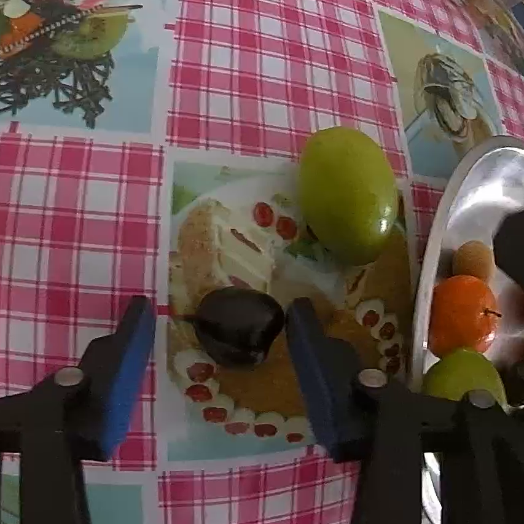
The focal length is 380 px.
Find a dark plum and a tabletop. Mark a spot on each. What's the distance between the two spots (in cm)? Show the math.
Dark plum: pixel (241, 327), depth ≈ 11.5 cm
Tabletop: pixel (13, 215), depth ≈ 12.4 cm
Gap in the image plane ≈ 8.9 cm
Depth gap = 12.4 - 11.5 = 0.9 cm
Straight-line distance = sqrt(gap in the image plane^2 + depth gap^2) = sqrt(8.9^2 + 0.9^2) = 8.9 cm
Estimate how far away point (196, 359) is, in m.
0.128
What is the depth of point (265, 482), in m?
0.119
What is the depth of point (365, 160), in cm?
12.8
